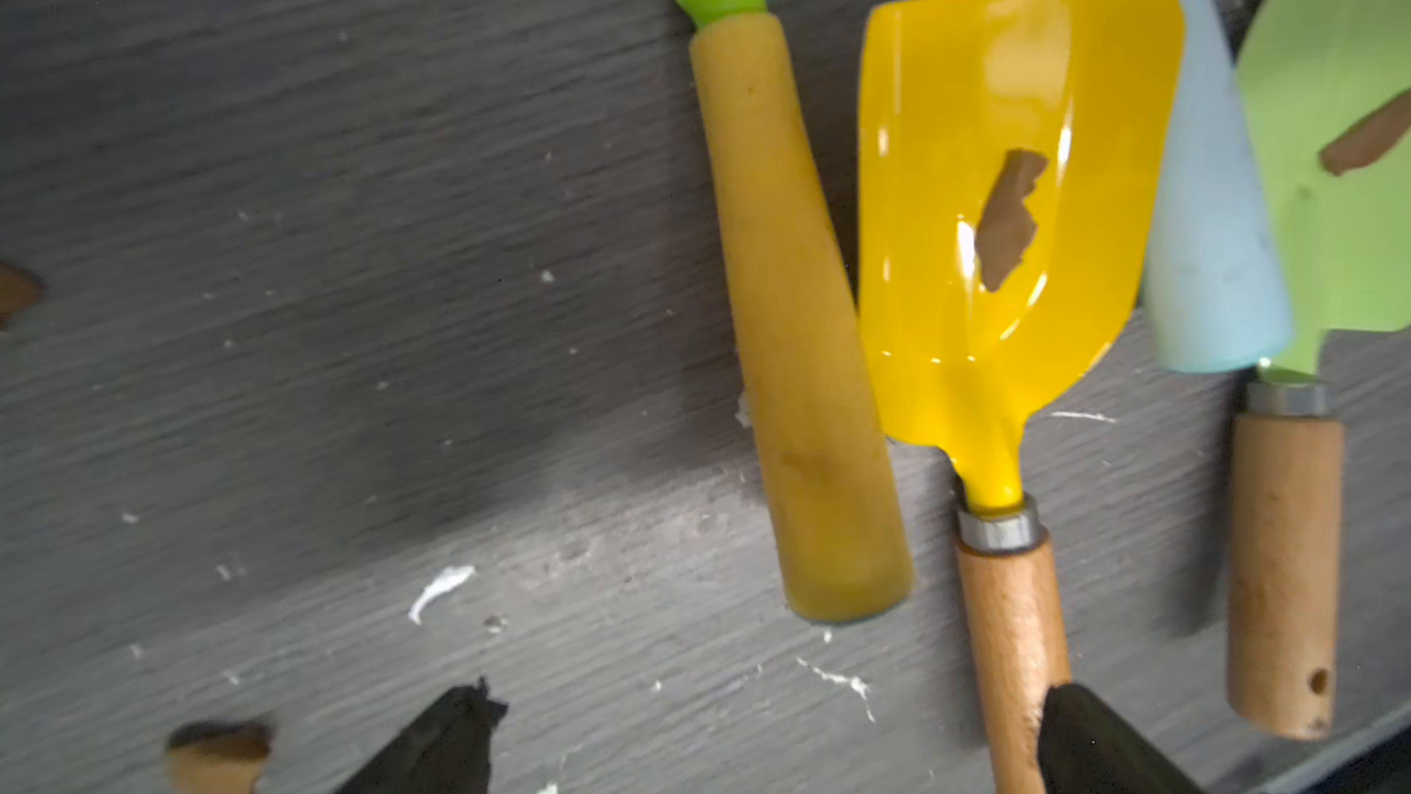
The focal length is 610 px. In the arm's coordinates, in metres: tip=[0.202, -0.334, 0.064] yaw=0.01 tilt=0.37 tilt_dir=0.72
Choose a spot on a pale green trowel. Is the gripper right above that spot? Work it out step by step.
Pale green trowel: at (1360, 229)
Spot straight below the gripper: (695, 565)
Gap right in the image ≈ 0.173 m
Gap up in the image ≈ 0.069 m
Image right, in the arm's axes = (cos(yaw), sin(yaw)) = (cos(0.01), sin(0.01)) = (1.000, 0.010)
Image up, in the arm's axes = (-sin(yaw), cos(yaw)) = (-0.010, 1.000)
Move = gap right · image right + gap up · image up = 0.173 · (1.000, 0.010) + 0.069 · (-0.010, 1.000) = (0.172, 0.071) m
Target = tip + move = (0.202, -0.334) + (0.172, 0.071) = (0.374, -0.263) m
Length of the move = √(0.172² + 0.071²) = 0.186 m
Lined up (within 0.02 m)? 0.186 ≥ 0.02, so no
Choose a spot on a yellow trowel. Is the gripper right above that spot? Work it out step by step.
Yellow trowel: at (1000, 88)
Spot straight below the gripper: (695, 565)
Gap right in the image ≈ 0.054 m
Gap up in the image ≈ 0.093 m
Image right, in the arm's axes = (cos(yaw), sin(yaw)) = (cos(0.01), sin(0.01)) = (1.000, 0.010)
Image up, in the arm's axes = (-sin(yaw), cos(yaw)) = (-0.010, 1.000)
Move = gap right · image right + gap up · image up = 0.054 · (1.000, 0.010) + 0.093 · (-0.010, 1.000) = (0.053, 0.094) m
Target = tip + move = (0.202, -0.334) + (0.053, 0.094) = (0.255, -0.240) m
Length of the move = √(0.053² + 0.094²) = 0.108 m
Lined up (within 0.02 m)? 0.108 ≥ 0.02, so no
